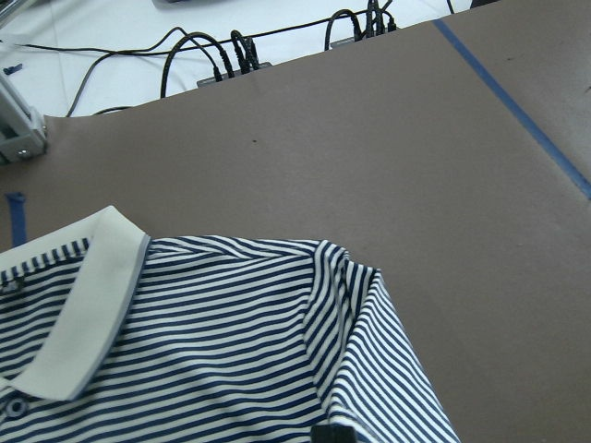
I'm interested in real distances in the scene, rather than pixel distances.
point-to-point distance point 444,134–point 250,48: 23.4 cm
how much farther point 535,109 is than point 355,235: 5.7 cm
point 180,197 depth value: 32.4 cm
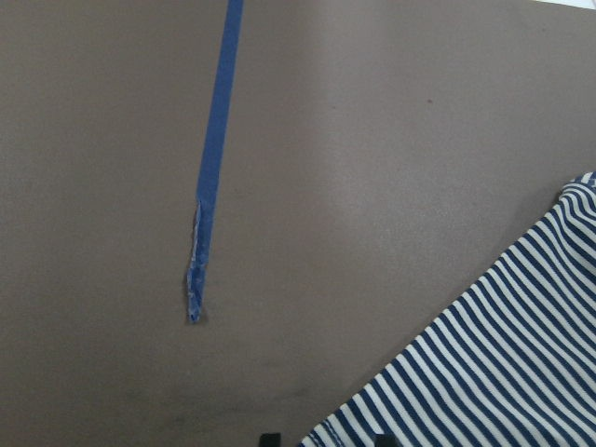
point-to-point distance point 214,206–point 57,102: 10.5 cm
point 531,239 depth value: 21.2 cm
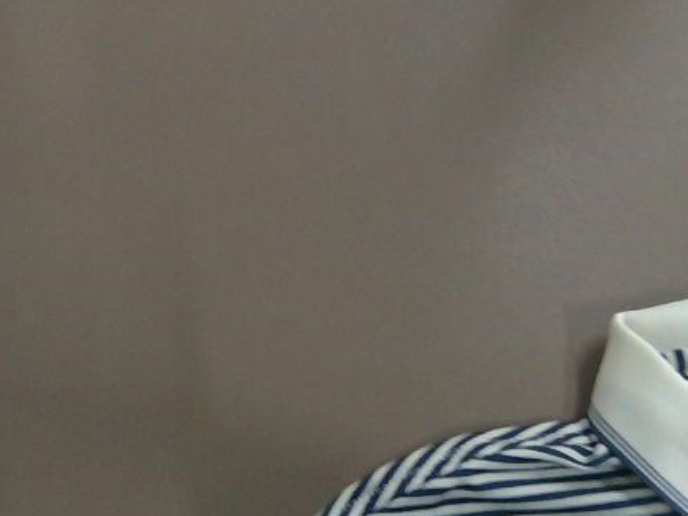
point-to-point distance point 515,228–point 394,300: 6.1 cm
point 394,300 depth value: 29.6 cm
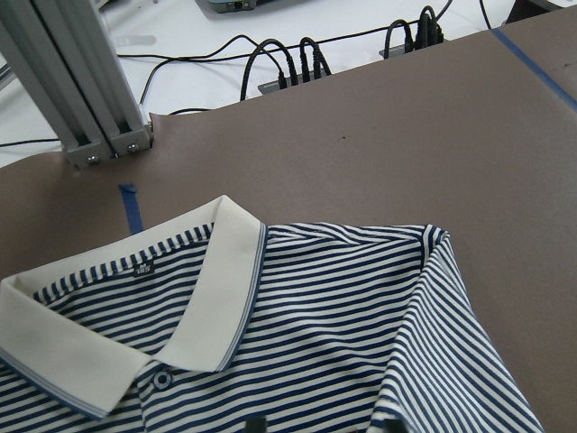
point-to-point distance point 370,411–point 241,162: 21.2 cm
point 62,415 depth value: 24.8 cm
